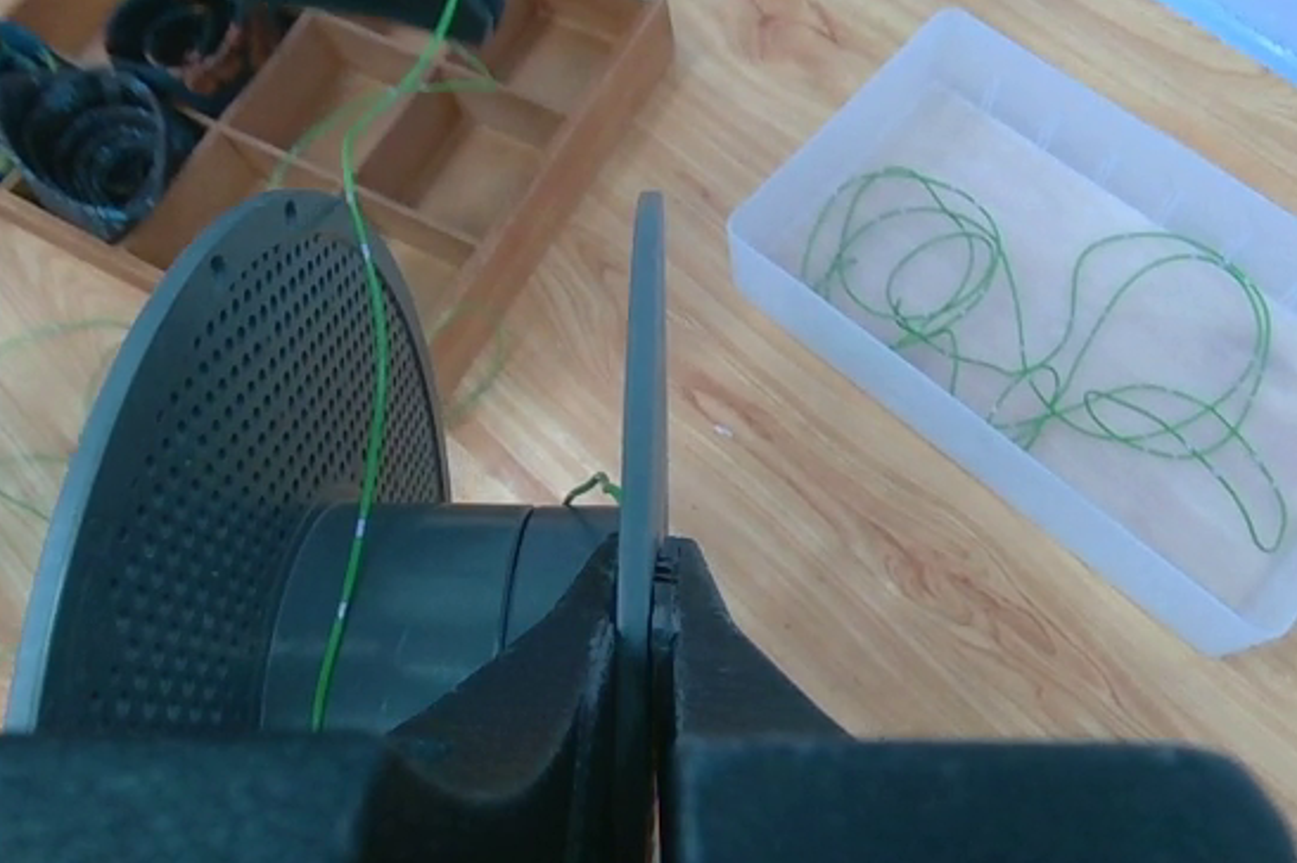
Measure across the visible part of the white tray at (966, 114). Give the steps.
Real span ≈ 18.2 cm
Opposite edges: (973, 473), (1203, 160)
Span in pixels = √((1203 - 973)² + (473 - 160)²) = 388 px
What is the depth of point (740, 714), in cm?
8.3
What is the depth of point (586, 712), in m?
0.08
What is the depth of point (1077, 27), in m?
0.57
